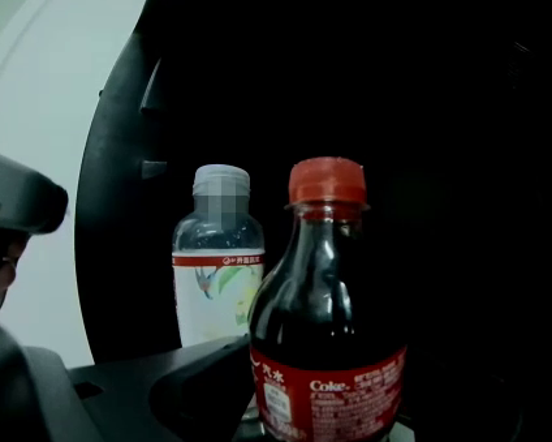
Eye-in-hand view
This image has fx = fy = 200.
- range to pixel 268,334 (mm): 60
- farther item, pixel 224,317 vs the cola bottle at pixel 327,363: pixel 224,317
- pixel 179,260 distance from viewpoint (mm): 116
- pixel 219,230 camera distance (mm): 123
